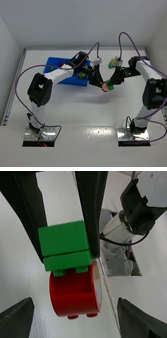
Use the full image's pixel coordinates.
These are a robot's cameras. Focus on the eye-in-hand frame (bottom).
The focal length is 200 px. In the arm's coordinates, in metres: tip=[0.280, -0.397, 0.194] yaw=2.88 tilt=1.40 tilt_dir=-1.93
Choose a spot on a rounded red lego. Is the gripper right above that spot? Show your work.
Rounded red lego: at (74, 295)
Going straight down, the gripper lands at: (74, 303)
Gap right in the image ~ -0.006 m
Gap up in the image ~ 0.002 m
Image right, in the arm's axes = (cos(yaw), sin(yaw)) = (cos(2.88), sin(2.88)) = (-0.966, 0.259)
Image up, in the arm's axes = (-sin(yaw), cos(yaw)) = (-0.259, -0.966)
Move = gap right * image right + gap up * image up = -0.006 * (-0.966, 0.259) + 0.002 * (-0.259, -0.966) = (0.005, -0.003) m
Target = tip + move = (0.280, -0.397) + (0.005, -0.003) = (0.285, -0.400) m
Distance to move = sqrt(0.005**2 + (-0.003)**2) = 0.006 m
Lined up (within 0.02 m)? 0.006 < 0.02, so yes
